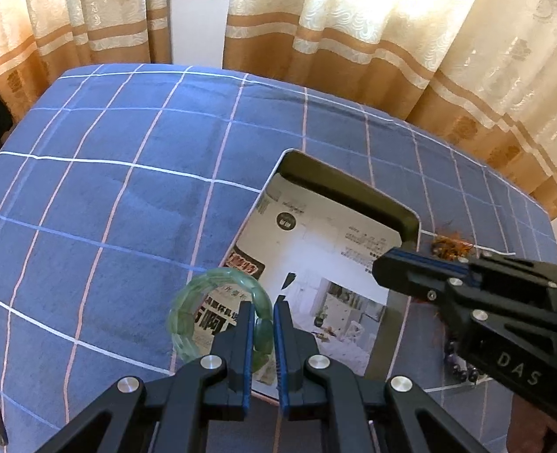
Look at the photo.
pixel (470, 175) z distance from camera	37.7 cm.
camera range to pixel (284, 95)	34.2 cm.
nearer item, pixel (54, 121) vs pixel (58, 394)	Pixel (58, 394).
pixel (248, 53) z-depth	58.8 cm.
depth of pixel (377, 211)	26.1 cm.
